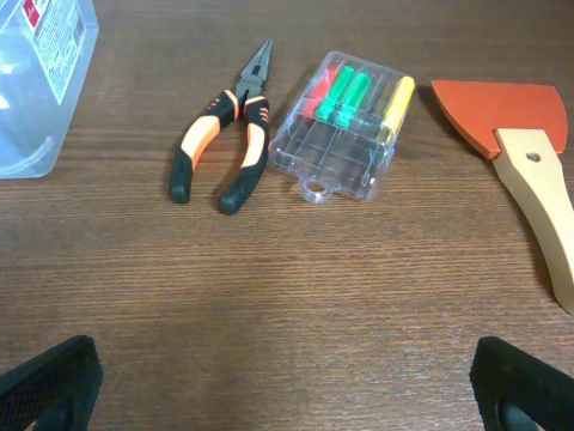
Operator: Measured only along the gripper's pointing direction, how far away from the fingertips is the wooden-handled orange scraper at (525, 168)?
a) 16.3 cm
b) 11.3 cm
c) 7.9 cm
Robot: a
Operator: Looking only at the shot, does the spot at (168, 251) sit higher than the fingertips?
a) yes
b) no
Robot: a
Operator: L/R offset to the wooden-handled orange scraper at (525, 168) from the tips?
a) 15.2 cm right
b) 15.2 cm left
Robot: a
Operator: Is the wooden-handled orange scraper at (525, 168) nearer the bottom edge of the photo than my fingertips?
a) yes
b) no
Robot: b
